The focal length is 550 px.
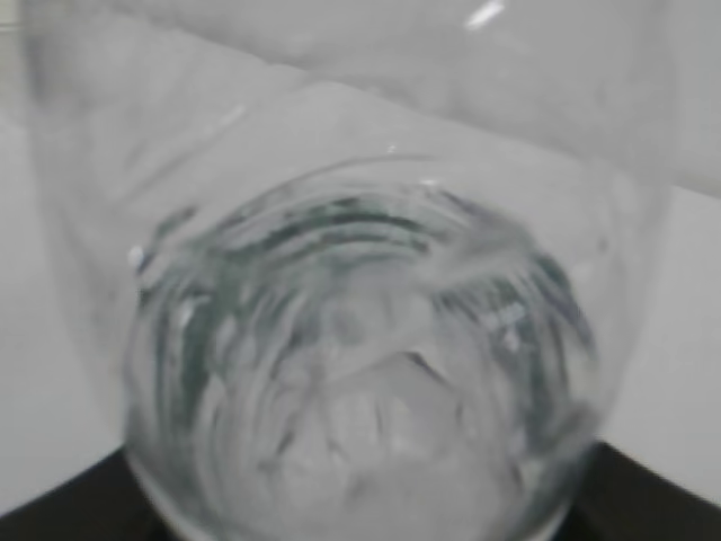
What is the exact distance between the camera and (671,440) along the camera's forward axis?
0.261 meters

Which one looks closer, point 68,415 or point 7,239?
point 68,415

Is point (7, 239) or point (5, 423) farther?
point (7, 239)

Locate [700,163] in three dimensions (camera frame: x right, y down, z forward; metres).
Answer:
(0.250, -0.064, 0.414)

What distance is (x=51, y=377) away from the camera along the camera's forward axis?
27.1 centimetres

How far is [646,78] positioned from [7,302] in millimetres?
439

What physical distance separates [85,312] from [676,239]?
0.376 metres

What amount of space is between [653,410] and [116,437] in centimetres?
25.3

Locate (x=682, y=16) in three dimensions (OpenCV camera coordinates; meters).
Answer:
(0.210, -0.154, 0.367)

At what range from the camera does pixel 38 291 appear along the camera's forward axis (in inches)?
12.41

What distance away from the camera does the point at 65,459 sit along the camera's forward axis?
0.238m

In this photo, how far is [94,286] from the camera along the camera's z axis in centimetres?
31.5

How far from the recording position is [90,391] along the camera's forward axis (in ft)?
0.869

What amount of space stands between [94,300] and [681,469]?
0.305 m

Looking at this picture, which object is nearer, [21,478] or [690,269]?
[21,478]

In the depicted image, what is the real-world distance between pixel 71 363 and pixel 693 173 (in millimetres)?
435

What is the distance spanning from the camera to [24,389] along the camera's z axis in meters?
0.265

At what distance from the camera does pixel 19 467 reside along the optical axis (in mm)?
235

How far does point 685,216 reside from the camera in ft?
1.320

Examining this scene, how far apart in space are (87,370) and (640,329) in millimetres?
296

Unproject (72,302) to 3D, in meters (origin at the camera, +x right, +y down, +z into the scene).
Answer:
(-0.161, 0.029, 0.308)
